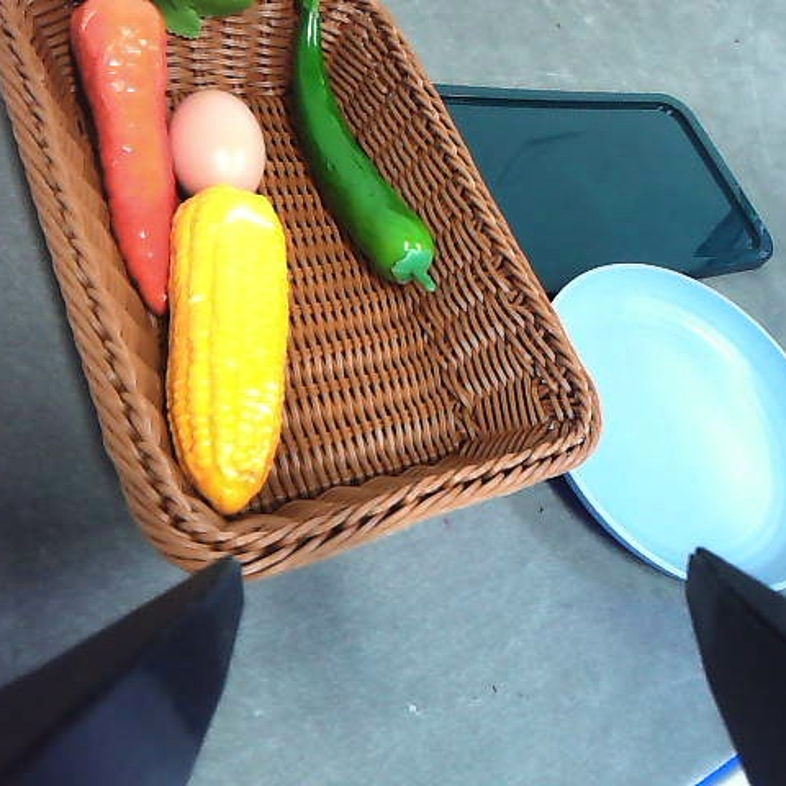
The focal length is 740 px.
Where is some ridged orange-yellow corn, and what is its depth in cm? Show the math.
Position in the image: (226, 344)
Opposite edges: (169, 347), (286, 351)
Apparent size = √((286 - 169)² + (351 - 347)²) = 117 px
True size ≈ 4.3 cm
Depth = focal length × true size / apparent size = 740 × 4.3 / 117 = 27.2 cm
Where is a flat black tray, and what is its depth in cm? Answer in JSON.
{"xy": [605, 171], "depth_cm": 52.4}
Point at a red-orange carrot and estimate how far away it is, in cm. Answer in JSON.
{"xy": [128, 131], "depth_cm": 31.3}
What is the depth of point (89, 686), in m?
0.08
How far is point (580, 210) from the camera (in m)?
0.49
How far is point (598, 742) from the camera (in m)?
0.33
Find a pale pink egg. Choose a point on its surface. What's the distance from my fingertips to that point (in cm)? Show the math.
Where the fingertips would meet: pixel (473, 572), depth ≈ 12.3 cm
Pale pink egg: pixel (216, 141), depth ≈ 33.3 cm
Ahead = object depth - fingertip depth = 33.3 - 12.3 = 21.0 cm
Right of the fingertips ≈ -11.2 cm
Down from the fingertips ≈ -14.2 cm
Total distance = √(ahead² + right² + down²) = √(21.0² + (-11.2)² + (-14.2)²) = 27.7 cm
